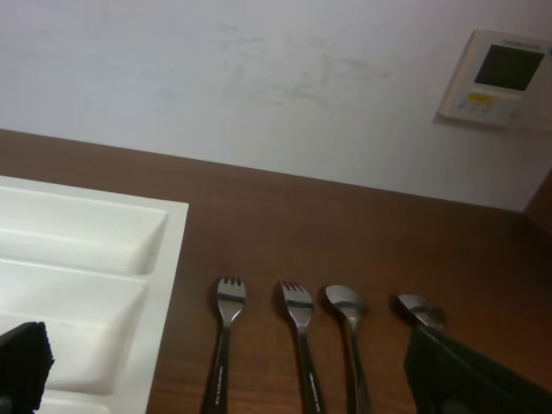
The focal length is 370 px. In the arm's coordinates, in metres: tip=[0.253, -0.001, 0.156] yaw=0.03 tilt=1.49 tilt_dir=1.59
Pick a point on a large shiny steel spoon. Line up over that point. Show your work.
Large shiny steel spoon: at (344, 298)
Going straight down, the gripper lands: below the image
Gap right in the image ≈ 0.147 m
Gap up in the image ≈ 0.217 m
Image right, in the arm's axes = (cos(yaw), sin(yaw)) = (cos(0.03), sin(0.03)) = (1.000, 0.030)
Image up, in the arm's axes = (-sin(yaw), cos(yaw)) = (-0.030, 1.000)
Move = gap right × image right + gap up × image up = 0.147 × (1.000, 0.030) + 0.217 × (-0.030, 1.000) = (0.140, 0.221) m
Target = tip + move = (0.253, -0.001) + (0.140, 0.221) = (0.393, 0.220) m
Length of the move = √(0.140² + 0.221²) = 0.262 m
Lined up already (within 0.02 m)? 0.262 ≥ 0.02, so no
